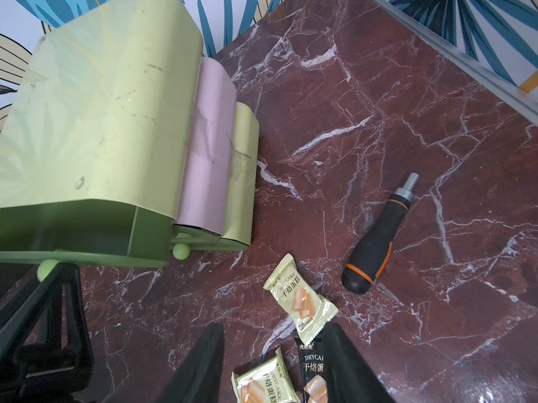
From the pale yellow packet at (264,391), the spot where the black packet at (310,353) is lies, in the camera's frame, 53 mm to the right, 43 mm up and 3 mm back.
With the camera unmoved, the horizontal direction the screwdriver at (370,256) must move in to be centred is left.
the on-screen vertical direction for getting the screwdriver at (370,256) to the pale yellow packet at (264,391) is down
